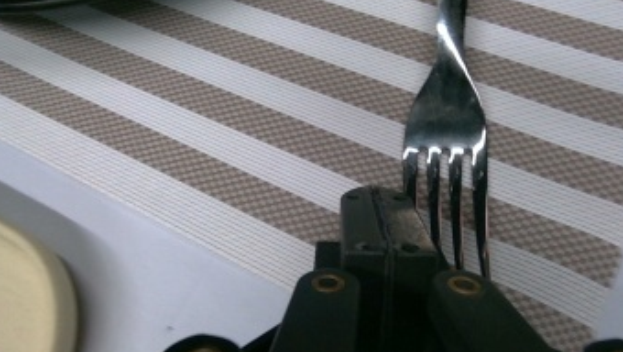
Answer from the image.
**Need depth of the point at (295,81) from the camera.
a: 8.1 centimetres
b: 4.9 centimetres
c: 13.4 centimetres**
c

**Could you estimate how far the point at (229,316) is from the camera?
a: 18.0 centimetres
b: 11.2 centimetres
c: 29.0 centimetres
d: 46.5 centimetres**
b

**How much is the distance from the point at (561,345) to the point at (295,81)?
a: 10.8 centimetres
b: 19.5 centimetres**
a

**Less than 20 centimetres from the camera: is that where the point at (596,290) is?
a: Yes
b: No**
a

